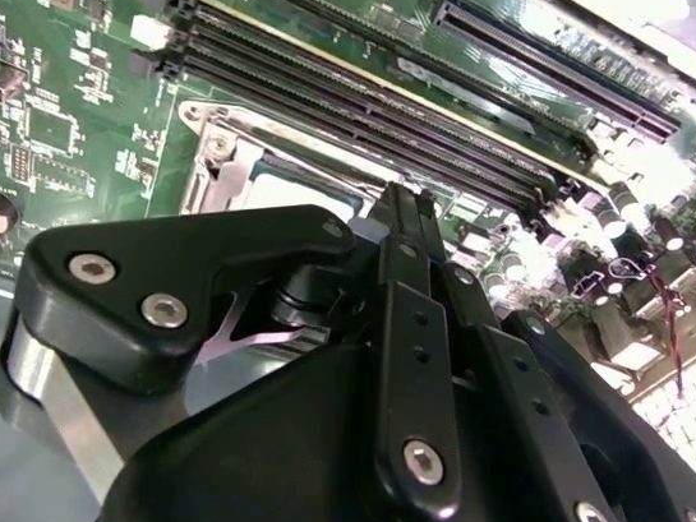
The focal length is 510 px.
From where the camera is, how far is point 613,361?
21.2cm

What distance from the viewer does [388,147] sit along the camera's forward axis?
175mm

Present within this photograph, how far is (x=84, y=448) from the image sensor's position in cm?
7.0

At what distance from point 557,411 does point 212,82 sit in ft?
0.45

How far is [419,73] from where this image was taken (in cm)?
14.4

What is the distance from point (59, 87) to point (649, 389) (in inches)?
10.05

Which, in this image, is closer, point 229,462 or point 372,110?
point 229,462

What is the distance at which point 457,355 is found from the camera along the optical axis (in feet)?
0.34

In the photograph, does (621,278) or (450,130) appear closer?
(450,130)

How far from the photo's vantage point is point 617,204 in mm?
187

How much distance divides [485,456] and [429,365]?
1.6cm

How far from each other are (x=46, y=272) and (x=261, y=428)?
0.04 m

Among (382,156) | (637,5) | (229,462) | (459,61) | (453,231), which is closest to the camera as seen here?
(229,462)

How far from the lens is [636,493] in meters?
0.09

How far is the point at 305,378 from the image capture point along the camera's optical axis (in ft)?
0.25

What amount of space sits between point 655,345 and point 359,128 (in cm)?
15.2

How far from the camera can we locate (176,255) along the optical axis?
8.3cm

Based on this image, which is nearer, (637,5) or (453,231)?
(637,5)

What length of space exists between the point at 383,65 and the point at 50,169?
0.447 ft

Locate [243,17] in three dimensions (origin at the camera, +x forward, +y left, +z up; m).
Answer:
(0.121, 0.025, 0.059)

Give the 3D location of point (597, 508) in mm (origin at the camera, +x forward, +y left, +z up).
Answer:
(67, -34, -33)

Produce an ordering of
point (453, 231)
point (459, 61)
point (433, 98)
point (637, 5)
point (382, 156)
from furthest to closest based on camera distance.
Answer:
point (453, 231) > point (382, 156) > point (459, 61) > point (433, 98) > point (637, 5)

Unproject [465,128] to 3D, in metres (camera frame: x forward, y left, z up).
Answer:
(0.168, -0.040, 0.045)
